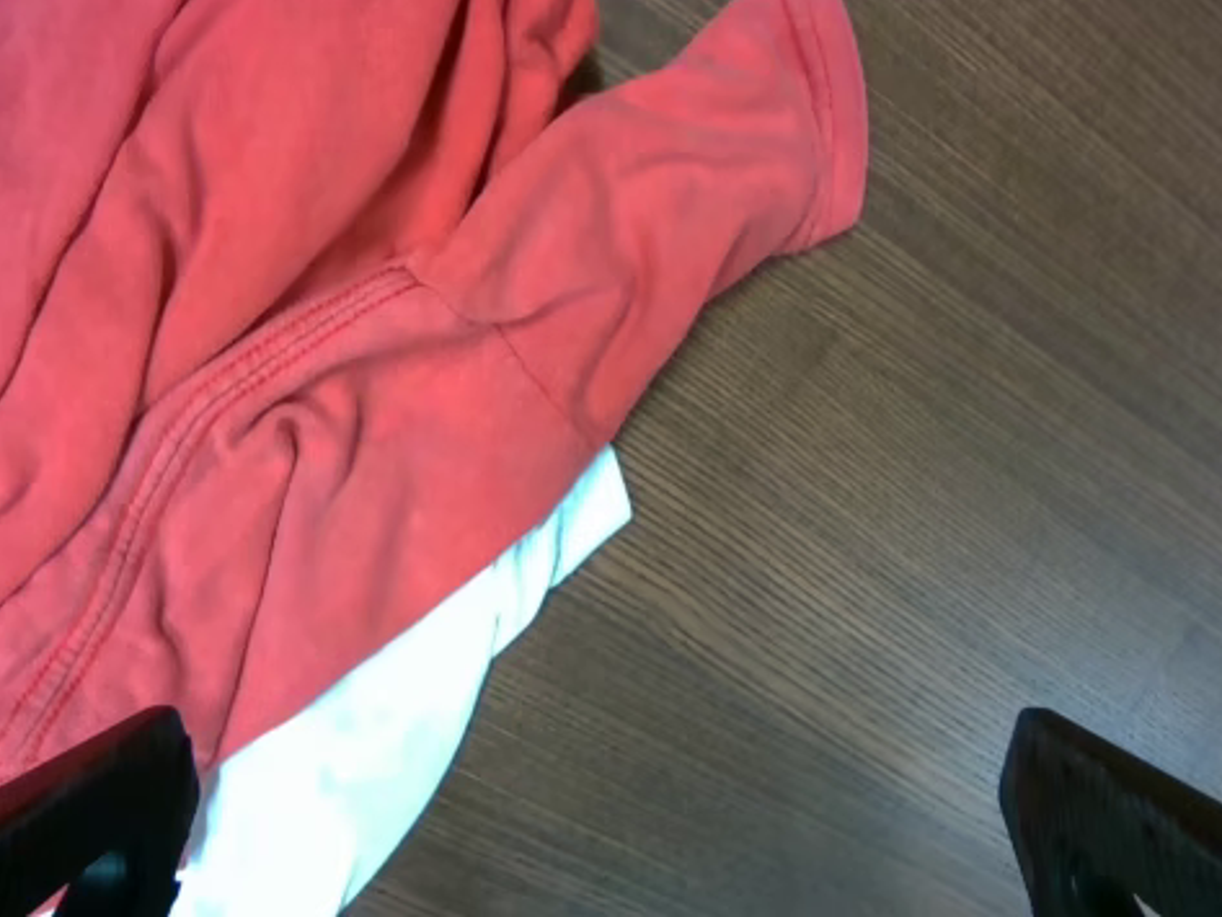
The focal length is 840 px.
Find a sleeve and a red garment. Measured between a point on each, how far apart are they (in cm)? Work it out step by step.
Sleeve: pixel (688, 179), depth: about 20.5 cm
Red garment: pixel (114, 176), depth: about 17.1 cm
Gap across the image: about 12.2 cm
Depth gap = 20.5 - 17.1 = 3.4 cm
Distance = sqrt(gap across the image^2 + depth gap^2) = sqrt(12.2^2 + 3.4^2) = 12.7 cm
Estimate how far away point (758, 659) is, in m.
0.243
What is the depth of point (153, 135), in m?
0.172
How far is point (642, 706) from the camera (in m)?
0.236
